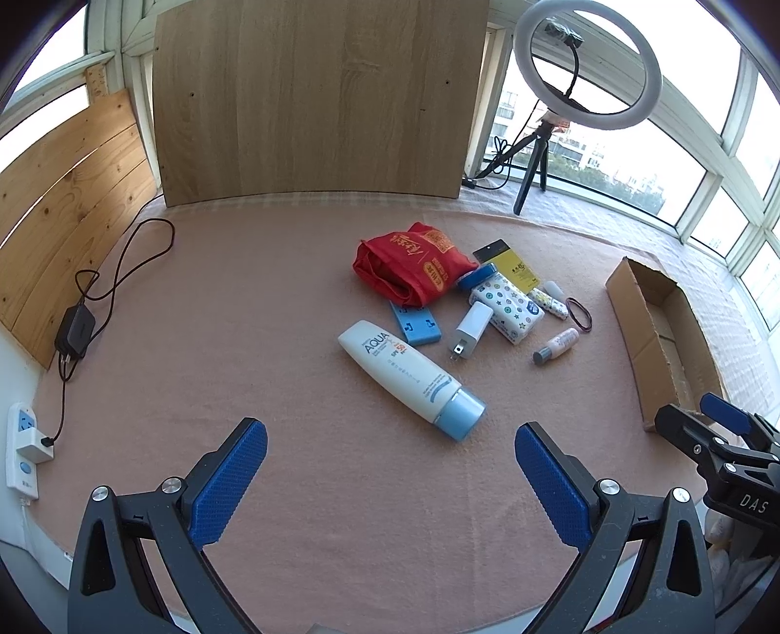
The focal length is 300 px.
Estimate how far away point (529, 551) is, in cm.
18.7
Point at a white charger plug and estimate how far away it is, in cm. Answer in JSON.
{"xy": [477, 318], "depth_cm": 28.3}
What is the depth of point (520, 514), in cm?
20.7
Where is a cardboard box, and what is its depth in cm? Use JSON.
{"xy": [643, 300], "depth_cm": 29.6}
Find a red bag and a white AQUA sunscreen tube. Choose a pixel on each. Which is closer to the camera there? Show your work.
Red bag: pixel (415, 265), depth ≈ 30.7 cm
White AQUA sunscreen tube: pixel (391, 362), depth ≈ 25.6 cm
Depths: 25.6 < 30.7
Closer: white AQUA sunscreen tube
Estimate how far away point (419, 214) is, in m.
0.438
